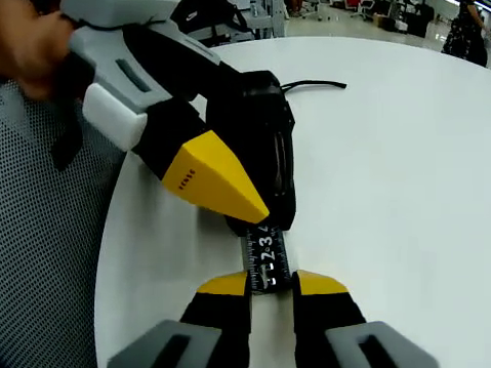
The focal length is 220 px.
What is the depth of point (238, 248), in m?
0.137
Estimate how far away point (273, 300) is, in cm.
11.3
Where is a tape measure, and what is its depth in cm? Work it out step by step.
Position in the image: (264, 250)
Opposite edges: (247, 262), (286, 255)
Apparent size = √((286 - 247)² + (262 - 255)²) = 40 px
Real size ≈ 2.2 cm
Depth = focal length × real size / apparent size = 220 × 2.2 / 40 = 12.1 cm
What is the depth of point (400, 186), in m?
0.163
